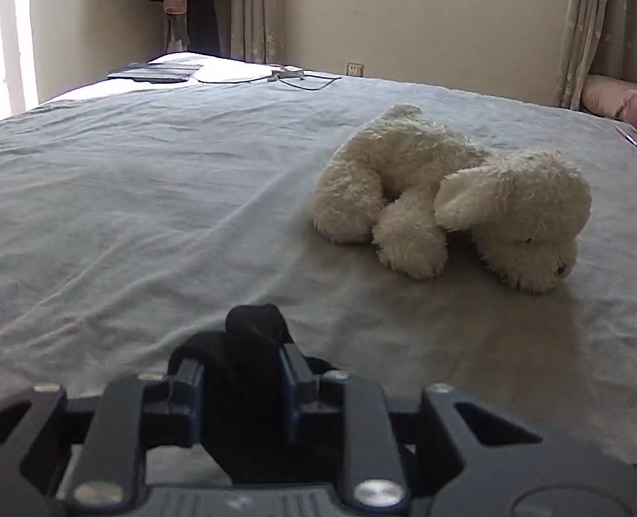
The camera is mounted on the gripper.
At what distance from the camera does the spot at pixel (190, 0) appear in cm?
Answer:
~206.6 centimeters
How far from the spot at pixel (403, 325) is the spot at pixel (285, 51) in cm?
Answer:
~223.1 centimeters
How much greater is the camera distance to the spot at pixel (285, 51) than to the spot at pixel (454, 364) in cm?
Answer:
~196.3 centimeters
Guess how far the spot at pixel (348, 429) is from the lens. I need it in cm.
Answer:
~8.2 centimeters
